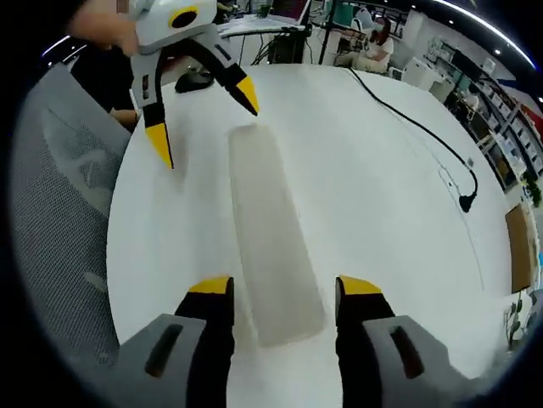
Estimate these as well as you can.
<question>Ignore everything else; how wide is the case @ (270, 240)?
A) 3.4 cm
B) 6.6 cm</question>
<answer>B)</answer>
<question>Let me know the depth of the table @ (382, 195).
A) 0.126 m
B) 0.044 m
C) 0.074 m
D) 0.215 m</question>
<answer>D)</answer>
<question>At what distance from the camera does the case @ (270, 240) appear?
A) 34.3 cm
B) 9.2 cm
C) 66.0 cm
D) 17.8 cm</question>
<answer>D)</answer>
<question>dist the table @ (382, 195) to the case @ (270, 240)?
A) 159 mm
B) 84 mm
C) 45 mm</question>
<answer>A)</answer>
